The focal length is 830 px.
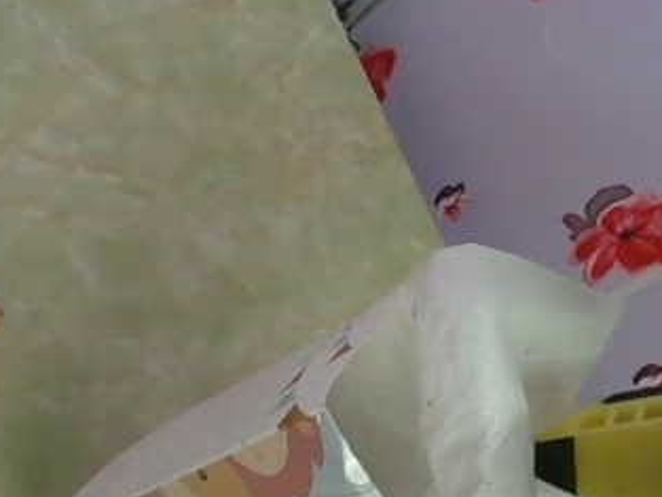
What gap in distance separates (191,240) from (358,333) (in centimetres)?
32.6

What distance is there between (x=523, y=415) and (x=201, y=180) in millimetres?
414

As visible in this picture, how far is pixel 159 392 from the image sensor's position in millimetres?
535

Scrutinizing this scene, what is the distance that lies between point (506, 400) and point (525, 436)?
13 millimetres

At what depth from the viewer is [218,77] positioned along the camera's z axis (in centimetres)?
71.5

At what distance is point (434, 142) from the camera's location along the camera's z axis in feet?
2.982

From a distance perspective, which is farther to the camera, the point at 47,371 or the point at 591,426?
the point at 47,371

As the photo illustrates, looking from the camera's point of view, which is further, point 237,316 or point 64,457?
point 237,316

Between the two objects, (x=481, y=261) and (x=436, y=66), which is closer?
(x=481, y=261)

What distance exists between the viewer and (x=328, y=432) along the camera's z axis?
0.839ft

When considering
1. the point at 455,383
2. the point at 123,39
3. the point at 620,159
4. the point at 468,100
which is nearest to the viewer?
the point at 455,383

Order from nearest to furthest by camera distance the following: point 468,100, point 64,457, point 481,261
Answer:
point 481,261 < point 64,457 < point 468,100

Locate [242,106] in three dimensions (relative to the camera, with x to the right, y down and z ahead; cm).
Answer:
(-7.7, -12.2, 71.9)

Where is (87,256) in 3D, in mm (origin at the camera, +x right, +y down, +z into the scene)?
(-163, 6, 545)

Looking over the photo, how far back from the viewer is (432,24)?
89.3cm

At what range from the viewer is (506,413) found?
28.0cm

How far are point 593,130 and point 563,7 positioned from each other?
0.119 metres

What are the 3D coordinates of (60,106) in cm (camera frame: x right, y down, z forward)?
(-19.4, -10.1, 58.7)

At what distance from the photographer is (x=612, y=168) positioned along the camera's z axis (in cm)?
78.7

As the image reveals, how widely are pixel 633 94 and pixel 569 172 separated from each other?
9.1 centimetres

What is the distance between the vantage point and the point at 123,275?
559 millimetres

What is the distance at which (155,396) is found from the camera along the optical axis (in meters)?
0.532

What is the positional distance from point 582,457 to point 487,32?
0.617m
